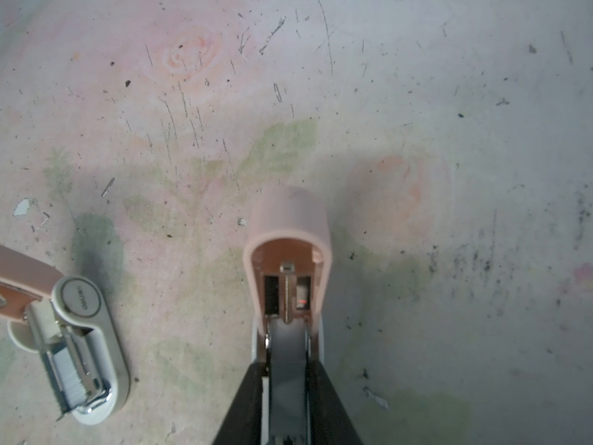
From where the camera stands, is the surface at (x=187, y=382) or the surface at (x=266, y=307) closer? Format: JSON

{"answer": "surface at (x=266, y=307)"}

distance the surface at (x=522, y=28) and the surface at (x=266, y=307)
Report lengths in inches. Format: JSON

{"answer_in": 7.3}

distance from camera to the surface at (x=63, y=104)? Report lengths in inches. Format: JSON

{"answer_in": 6.5}

